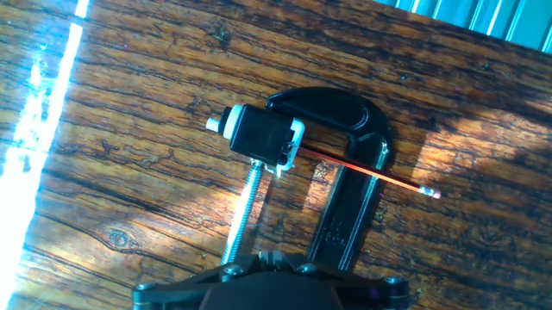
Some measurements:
Input: Out of the wooden table at column 130, row 102 and the pencil sharpener at column 259, row 133, which is closer in?
Output: The closer one is the pencil sharpener.
Input: Out of the surface at column 514, row 235 and the red pencil at column 361, row 169, which is closer in?
Output: The closer one is the red pencil at column 361, row 169.
Input: Is the black C-clamp at column 345, row 186 less than 10 inches out from the lens? Answer yes or no.
Output: No
